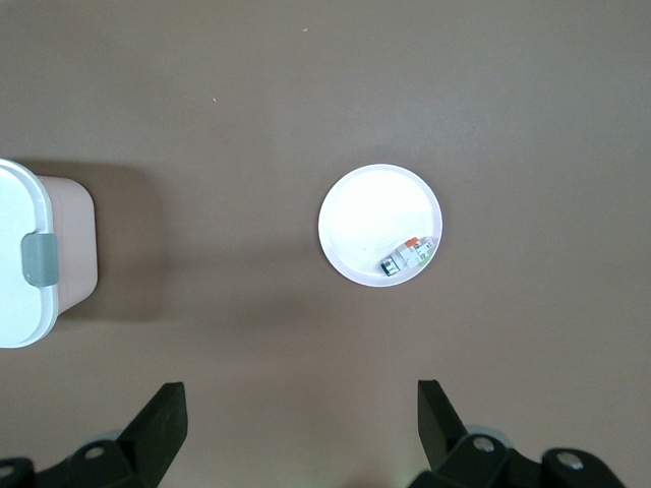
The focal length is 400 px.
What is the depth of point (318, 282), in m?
0.625
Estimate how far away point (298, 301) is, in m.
0.631
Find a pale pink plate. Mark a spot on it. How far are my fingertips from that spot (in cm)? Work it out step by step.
Where the fingertips would meet: at (302, 388), depth ≈ 16.4 cm
Pale pink plate: at (366, 214), depth ≈ 60.0 cm
Forward = object depth - fingertip depth = 60.0 - 16.4 = 43.6 cm
Right of the fingertips ≈ 7.0 cm
Down from the fingertips ≈ -10.8 cm
Straight-line distance = sqrt(forward^2 + right^2 + down^2) = sqrt(43.6^2 + 7.0^2 + (-10.8)^2) = 45.5 cm
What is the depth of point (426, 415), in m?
0.139
